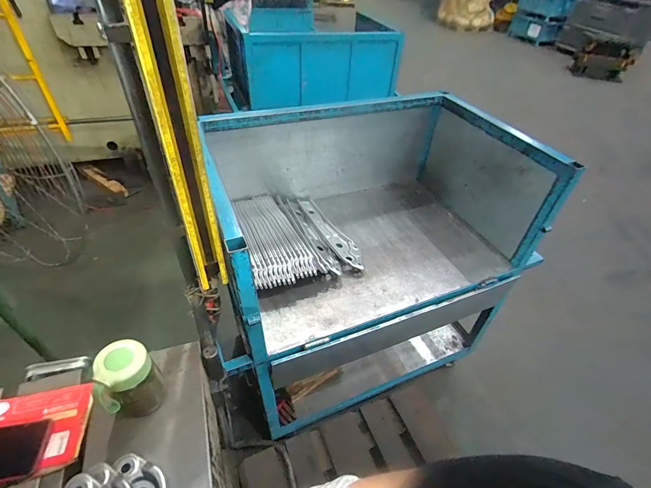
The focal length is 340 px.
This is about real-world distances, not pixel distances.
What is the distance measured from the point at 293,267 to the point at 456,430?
1152mm

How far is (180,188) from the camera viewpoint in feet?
1.65

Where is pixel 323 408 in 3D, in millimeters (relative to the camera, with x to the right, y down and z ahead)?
(-7, 697, 1404)

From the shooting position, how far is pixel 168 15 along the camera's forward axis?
37.7 cm

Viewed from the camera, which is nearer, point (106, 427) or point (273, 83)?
point (106, 427)

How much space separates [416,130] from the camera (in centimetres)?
152.2

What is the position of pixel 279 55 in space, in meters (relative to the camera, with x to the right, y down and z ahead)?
(-0.283, -1.178, 2.160)

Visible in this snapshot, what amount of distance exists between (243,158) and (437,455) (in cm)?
142.3

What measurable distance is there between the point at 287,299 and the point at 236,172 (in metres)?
0.54

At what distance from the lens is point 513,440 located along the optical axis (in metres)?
1.52

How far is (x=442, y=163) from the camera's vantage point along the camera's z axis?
1.48 metres

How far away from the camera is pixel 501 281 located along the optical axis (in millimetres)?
1216

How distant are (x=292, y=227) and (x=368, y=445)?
0.93 meters

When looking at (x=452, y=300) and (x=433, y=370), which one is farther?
(x=433, y=370)

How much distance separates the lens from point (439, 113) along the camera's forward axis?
141.8cm

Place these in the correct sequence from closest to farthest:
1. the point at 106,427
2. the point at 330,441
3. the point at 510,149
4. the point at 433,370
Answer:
1. the point at 106,427
2. the point at 510,149
3. the point at 330,441
4. the point at 433,370

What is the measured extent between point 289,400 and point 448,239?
0.92 meters

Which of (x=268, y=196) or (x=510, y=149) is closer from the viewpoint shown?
(x=510, y=149)

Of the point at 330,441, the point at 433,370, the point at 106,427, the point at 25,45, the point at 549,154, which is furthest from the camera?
the point at 25,45

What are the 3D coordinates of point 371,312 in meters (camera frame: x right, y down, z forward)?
(0.145, 0.214, 1.042)

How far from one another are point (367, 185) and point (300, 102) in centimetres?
111.8

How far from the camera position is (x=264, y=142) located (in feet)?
4.19

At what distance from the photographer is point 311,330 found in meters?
0.98
